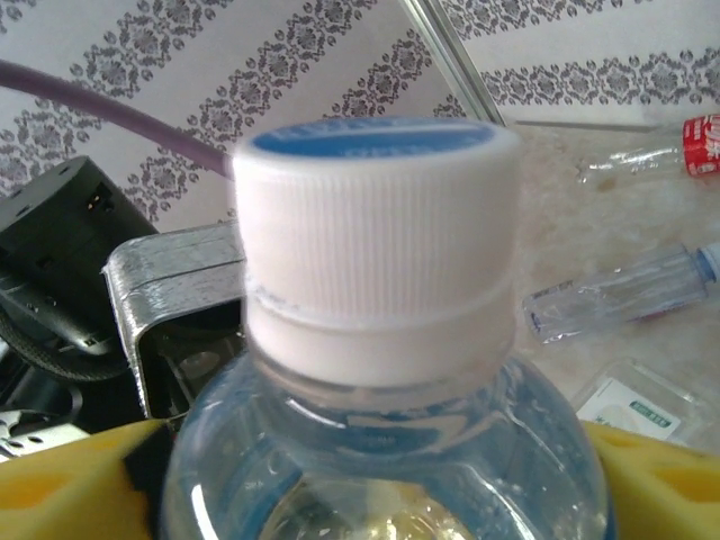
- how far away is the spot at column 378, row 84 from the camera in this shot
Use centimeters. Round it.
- around 74 centimetres
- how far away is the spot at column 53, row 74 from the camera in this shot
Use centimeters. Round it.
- around 55 centimetres
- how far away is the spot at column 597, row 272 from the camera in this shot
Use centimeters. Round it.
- around 49 centimetres
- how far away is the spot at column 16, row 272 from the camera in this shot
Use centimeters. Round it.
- around 15 centimetres
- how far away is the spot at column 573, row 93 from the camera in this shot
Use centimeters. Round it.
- around 64 centimetres
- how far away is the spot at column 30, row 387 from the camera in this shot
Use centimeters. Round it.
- around 20 centimetres
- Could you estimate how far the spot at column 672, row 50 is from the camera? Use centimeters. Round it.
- around 49 centimetres
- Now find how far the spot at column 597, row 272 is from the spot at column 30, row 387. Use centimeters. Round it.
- around 51 centimetres
